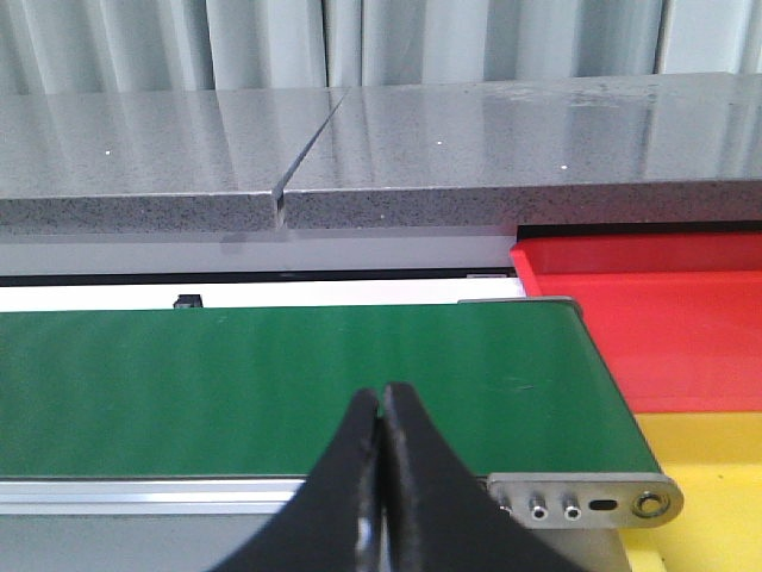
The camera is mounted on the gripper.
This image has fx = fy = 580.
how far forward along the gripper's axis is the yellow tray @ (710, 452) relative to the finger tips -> 18.3 centimeters.
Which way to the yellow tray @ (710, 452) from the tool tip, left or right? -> Right.
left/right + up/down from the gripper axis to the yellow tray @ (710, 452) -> Right: 18.5 centimeters, down: 14.3 centimeters.
